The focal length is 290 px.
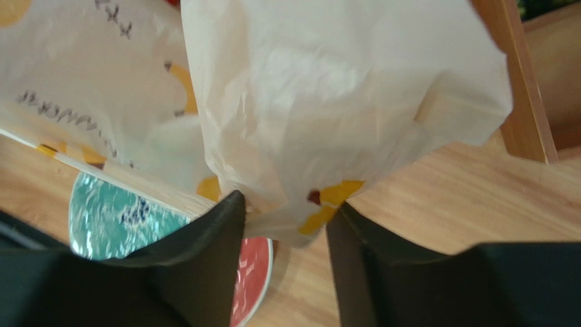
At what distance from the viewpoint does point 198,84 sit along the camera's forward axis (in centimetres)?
12.3

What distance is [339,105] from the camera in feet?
0.341

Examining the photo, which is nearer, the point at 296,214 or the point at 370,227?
the point at 370,227

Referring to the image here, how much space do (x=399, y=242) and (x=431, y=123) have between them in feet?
0.171

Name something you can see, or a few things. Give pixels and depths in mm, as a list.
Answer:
- bag [327, 102]: 104 mm

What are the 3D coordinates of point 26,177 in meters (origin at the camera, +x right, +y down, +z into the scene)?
(-0.303, 0.019, 0.339)

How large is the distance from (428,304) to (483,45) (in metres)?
0.093

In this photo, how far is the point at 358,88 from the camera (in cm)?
10.2

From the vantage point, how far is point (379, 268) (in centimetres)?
6.2

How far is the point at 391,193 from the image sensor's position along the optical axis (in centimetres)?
25.5

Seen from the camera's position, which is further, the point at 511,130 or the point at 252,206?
the point at 511,130

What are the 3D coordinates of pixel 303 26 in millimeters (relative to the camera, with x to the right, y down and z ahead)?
(6, -48, 105)

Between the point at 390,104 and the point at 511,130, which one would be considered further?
the point at 511,130

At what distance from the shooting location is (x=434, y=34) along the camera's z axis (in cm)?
10.1

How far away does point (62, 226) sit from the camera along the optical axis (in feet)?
1.108

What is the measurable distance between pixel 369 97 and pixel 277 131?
35 mm

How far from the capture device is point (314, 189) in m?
0.120

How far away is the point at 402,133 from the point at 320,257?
19.6 cm
